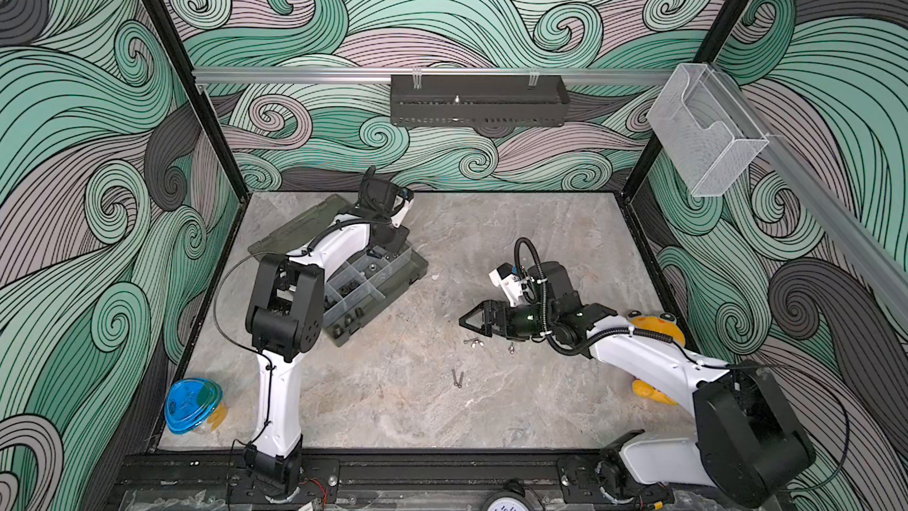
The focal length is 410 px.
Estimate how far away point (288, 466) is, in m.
0.656
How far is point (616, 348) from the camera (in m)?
0.571
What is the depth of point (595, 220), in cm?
117.3
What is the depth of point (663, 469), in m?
0.567
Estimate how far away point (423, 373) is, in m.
0.888
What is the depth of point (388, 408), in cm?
83.8
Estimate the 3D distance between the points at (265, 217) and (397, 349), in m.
0.569
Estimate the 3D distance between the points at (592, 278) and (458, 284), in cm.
34.9
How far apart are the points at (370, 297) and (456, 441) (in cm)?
37.6
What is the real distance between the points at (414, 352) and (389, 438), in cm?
18.3
